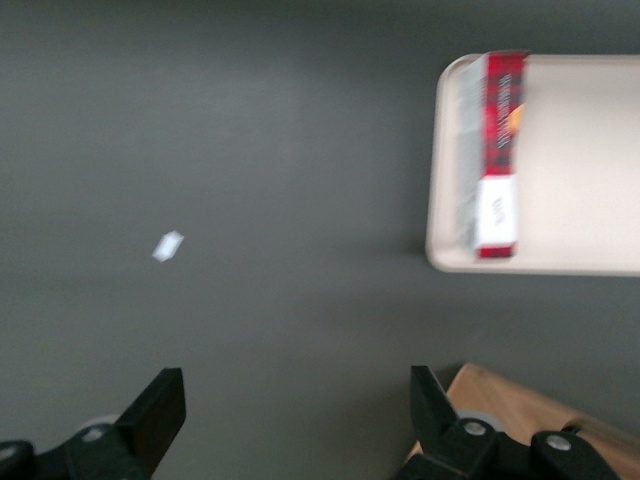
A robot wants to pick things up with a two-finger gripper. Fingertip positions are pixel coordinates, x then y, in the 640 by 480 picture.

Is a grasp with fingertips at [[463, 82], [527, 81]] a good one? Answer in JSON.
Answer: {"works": false, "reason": "off_balance"}

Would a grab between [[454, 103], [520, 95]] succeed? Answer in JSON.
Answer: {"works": false, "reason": "off_balance"}

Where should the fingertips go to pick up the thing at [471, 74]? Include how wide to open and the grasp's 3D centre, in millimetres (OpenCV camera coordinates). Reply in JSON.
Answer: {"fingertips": [[454, 158], [518, 160]], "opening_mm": 77, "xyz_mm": [198, -104, 469]}

